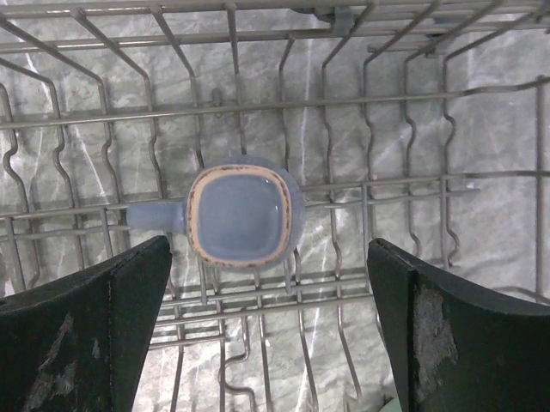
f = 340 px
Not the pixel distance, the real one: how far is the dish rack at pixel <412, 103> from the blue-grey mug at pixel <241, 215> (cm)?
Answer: 16.8 cm
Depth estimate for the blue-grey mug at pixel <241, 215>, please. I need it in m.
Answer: 0.138 m
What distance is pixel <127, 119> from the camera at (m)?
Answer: 0.217 m
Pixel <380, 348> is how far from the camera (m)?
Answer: 0.258 m
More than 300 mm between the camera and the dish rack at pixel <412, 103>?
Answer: Nope
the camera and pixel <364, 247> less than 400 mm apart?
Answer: Yep
